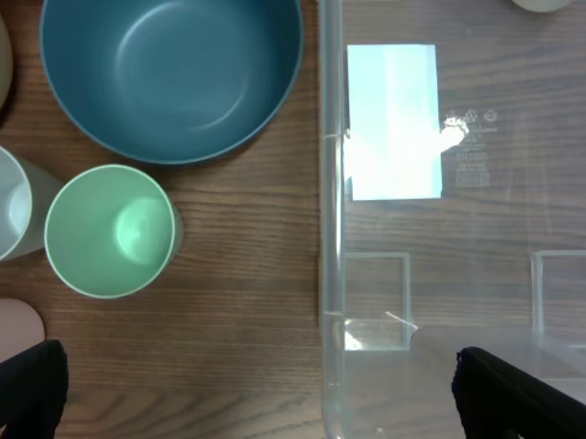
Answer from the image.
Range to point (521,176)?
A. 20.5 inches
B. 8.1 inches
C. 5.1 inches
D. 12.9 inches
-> D
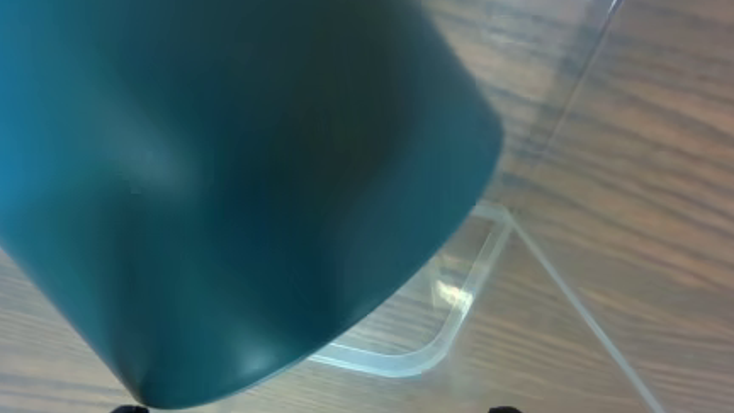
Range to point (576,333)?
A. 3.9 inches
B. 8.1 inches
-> B
